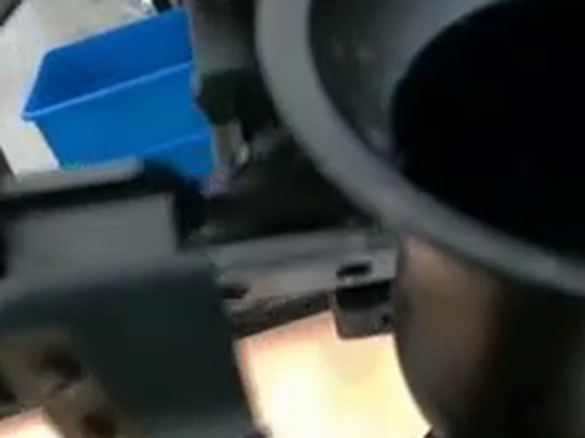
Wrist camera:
Measured from the camera, the closer of the spot at pixel 51,329 and the spot at pixel 457,394 is the spot at pixel 457,394.
Measured in 3D, the distance from the spot at pixel 140,344 to the spot at pixel 316,358 is 50.8 centimetres.
The vector from the spot at pixel 457,394 to the spot at pixel 51,329 has a length of 6.5 centimetres.
The spot at pixel 179,40 and the spot at pixel 77,192 sit about 241.3 centimetres from each other.
Comparing the spot at pixel 145,53 with the spot at pixel 316,358, the nearer to the camera is the spot at pixel 316,358.
Measured from the camera, the closer of the spot at pixel 179,40 and the spot at pixel 77,192 is the spot at pixel 77,192.
